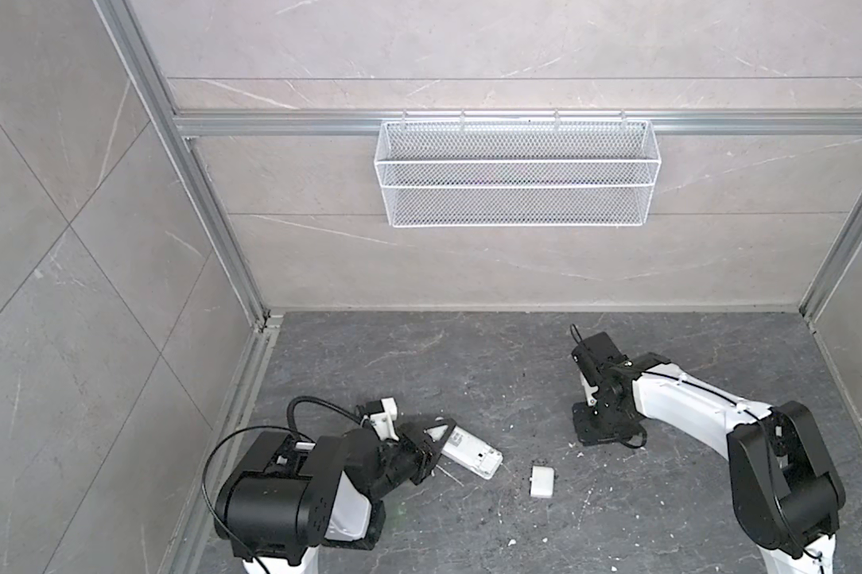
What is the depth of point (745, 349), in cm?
117.1
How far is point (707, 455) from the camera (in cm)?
101.3
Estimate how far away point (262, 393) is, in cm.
110.0
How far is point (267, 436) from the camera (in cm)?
62.1
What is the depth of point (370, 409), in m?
0.943
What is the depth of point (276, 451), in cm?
60.1
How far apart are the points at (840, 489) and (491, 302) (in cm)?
80.6
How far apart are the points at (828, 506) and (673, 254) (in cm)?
67.9
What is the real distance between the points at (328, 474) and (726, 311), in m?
0.960
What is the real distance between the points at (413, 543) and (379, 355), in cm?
40.2
